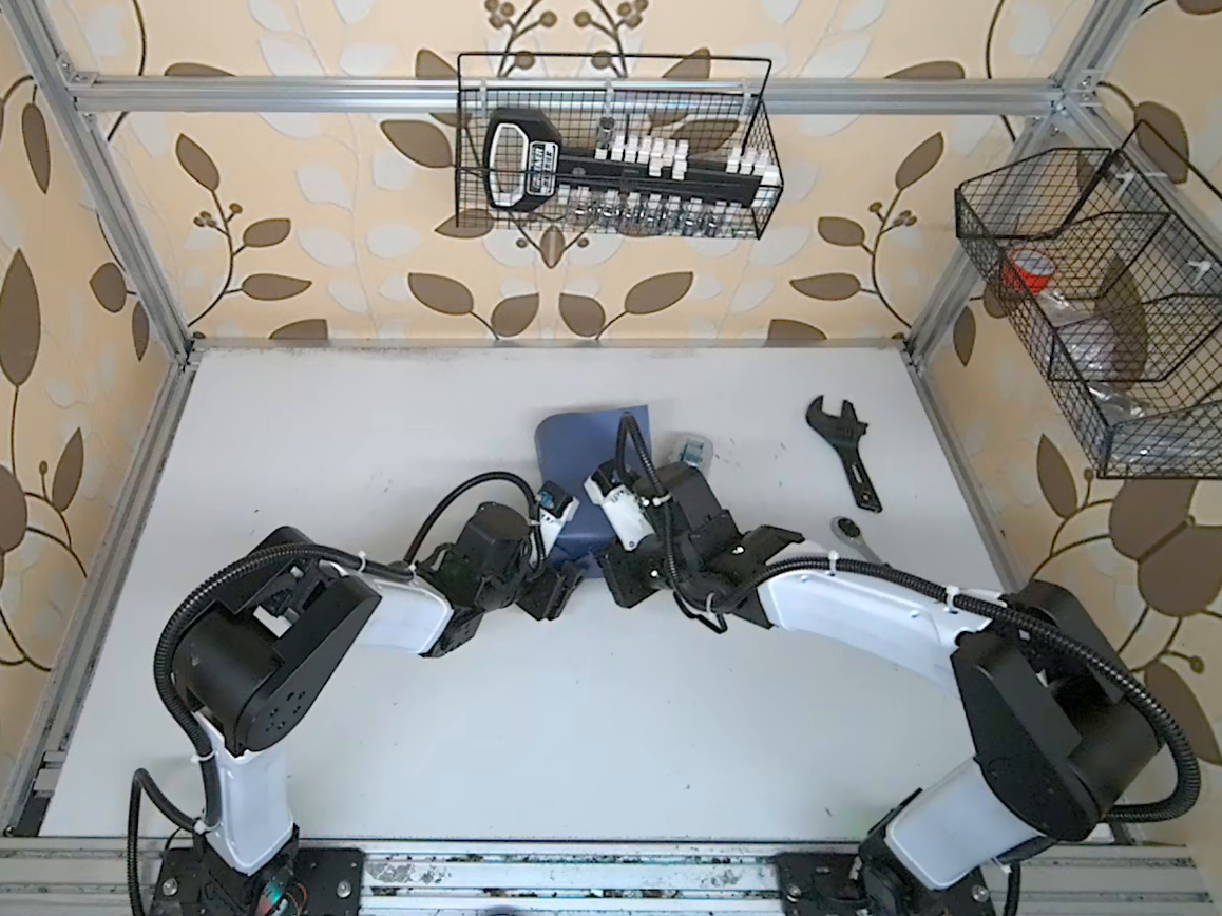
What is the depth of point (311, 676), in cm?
50.7
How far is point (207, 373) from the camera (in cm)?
122.1
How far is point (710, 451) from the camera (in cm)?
105.1
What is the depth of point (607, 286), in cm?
118.1
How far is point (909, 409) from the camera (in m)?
1.149
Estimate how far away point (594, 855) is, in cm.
78.3
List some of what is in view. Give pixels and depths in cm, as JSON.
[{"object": "black socket set rail", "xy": [528, 163], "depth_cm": 85.1}, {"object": "red capped plastic item", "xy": [1027, 264], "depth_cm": 89.5}, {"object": "red handled ratchet wrench", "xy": [842, 526], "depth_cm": 100.3}, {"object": "black adjustable wrench", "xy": [844, 430], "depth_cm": 110.7}]
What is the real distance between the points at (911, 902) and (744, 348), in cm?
77.7
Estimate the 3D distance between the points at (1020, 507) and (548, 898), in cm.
79.1
